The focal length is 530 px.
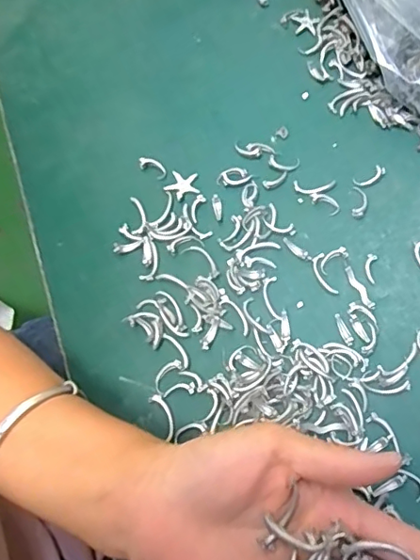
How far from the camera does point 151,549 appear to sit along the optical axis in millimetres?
223

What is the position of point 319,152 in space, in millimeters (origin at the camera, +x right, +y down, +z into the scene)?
(81, -91, 383)

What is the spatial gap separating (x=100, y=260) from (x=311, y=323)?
0.490ft

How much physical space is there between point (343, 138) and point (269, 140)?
54 mm

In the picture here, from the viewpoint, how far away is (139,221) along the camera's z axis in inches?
15.15

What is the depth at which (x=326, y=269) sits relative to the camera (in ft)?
1.13

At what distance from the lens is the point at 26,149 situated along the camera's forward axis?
429 mm

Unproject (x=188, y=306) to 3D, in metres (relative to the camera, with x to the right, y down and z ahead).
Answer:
(-0.012, 0.018, 0.354)

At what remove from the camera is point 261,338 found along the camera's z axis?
335 mm

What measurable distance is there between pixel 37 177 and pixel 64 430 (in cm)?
22.2

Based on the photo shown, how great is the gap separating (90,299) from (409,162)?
0.24 metres

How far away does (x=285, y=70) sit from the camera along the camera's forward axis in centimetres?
41.8

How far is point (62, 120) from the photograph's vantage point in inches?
16.89

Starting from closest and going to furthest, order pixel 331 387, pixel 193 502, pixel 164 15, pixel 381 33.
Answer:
pixel 193 502 < pixel 331 387 < pixel 381 33 < pixel 164 15

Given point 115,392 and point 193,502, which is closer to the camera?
point 193,502

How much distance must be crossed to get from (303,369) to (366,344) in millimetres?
43

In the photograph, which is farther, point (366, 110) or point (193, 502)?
point (366, 110)

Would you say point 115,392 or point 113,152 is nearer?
point 115,392

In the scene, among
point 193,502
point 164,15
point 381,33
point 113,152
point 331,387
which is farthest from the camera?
point 164,15

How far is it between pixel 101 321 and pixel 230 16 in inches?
10.73

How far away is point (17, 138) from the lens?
1.423 ft

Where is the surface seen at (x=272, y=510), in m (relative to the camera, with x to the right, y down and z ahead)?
(0.027, 0.097, 0.217)

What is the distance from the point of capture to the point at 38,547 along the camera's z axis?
0.36 meters
